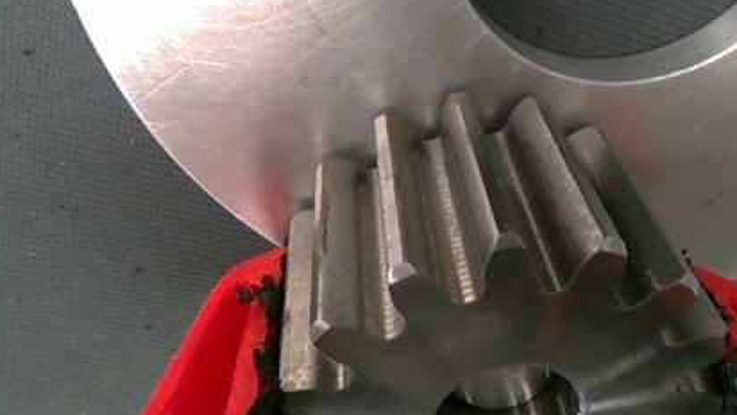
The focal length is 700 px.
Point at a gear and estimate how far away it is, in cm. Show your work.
Pixel: (498, 355)
Edge pixels: (285, 314), (718, 314)
Size in pixels = 718 - 285 = 433 px
Actual size ≈ 4.7 cm
Depth = focal length * actual size / size in pixels = 700 * 4.7 / 433 = 7.6 cm
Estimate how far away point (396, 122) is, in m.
0.090
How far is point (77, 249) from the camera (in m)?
0.107
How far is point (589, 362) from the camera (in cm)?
7.2
